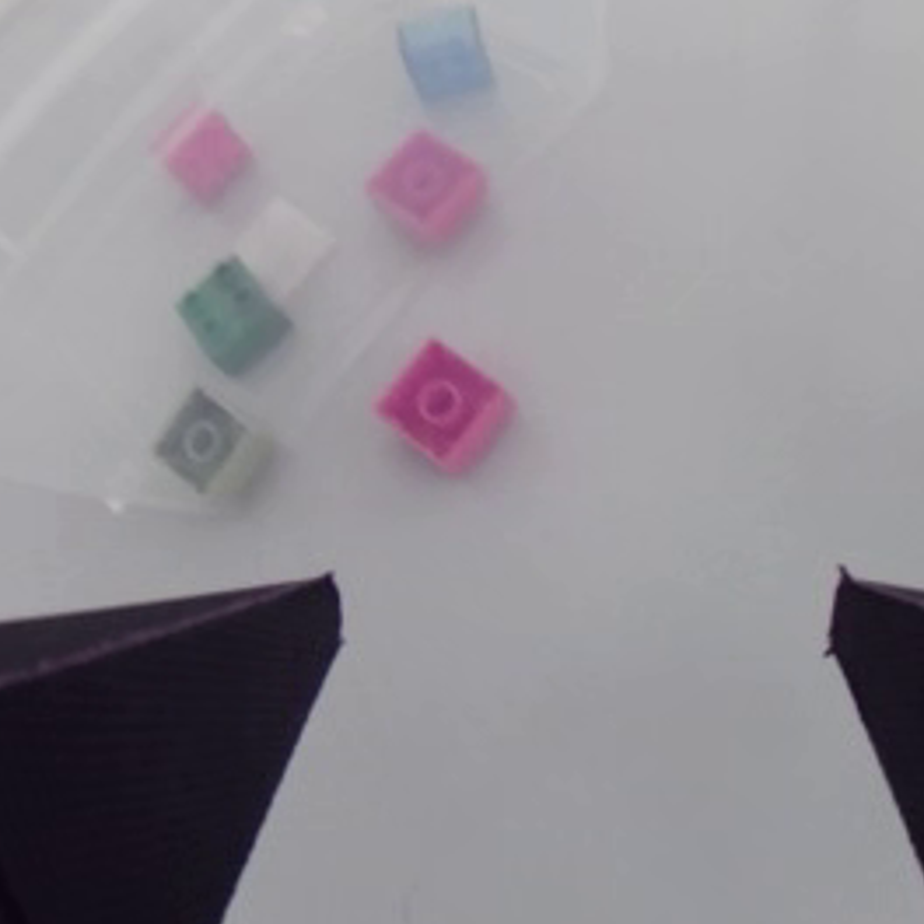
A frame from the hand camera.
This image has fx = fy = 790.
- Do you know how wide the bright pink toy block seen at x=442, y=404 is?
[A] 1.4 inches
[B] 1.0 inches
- [A]
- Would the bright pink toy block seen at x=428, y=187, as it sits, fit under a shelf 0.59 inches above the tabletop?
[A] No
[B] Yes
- [A]
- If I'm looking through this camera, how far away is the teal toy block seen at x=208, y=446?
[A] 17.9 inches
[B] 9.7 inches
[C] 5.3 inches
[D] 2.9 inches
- [B]
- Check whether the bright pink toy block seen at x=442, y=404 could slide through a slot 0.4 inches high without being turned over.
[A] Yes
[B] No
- [B]
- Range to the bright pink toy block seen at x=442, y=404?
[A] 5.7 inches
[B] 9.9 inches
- [B]
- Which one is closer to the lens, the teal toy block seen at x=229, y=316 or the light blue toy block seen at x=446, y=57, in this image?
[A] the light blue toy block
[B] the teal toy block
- [B]
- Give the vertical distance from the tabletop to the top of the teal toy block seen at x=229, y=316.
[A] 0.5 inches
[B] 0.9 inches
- [B]
